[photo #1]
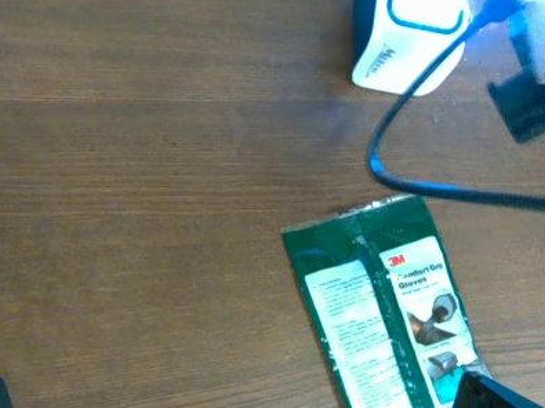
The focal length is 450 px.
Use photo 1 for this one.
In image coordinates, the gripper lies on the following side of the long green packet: left.
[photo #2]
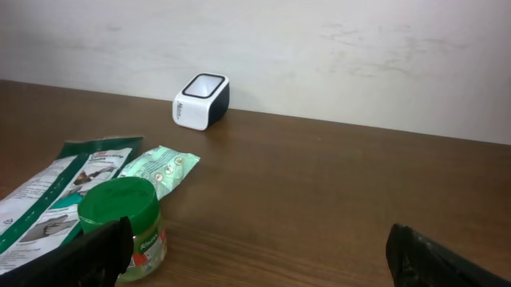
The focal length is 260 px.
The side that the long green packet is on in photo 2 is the left.
